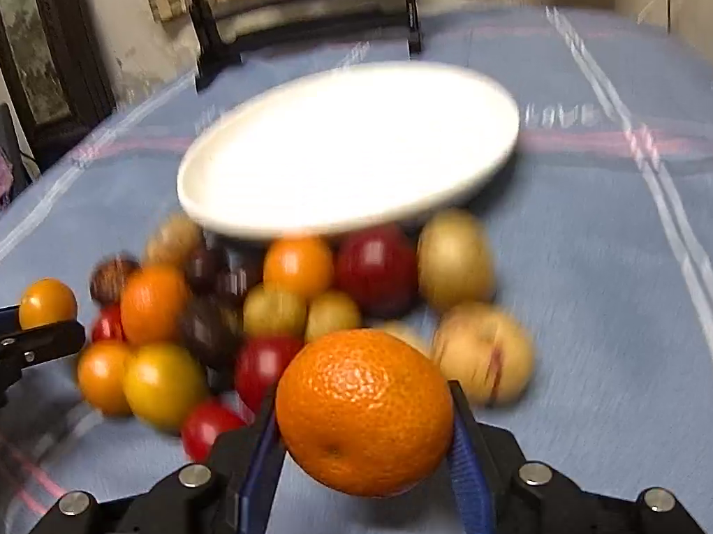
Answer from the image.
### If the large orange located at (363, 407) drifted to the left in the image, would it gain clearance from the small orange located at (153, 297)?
No.

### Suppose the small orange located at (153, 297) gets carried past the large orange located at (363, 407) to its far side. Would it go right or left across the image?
Right.

